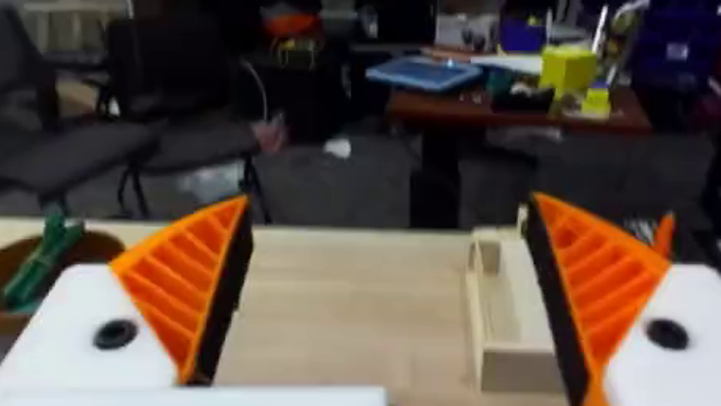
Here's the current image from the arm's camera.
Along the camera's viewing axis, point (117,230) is 78 centimeters out.
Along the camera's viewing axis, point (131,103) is 226 centimeters out.
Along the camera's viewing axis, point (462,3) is 206 centimeters out.
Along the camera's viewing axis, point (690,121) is 349 centimeters out.
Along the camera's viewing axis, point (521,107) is 146 centimeters out.
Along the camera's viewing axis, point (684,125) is 343 centimeters out.
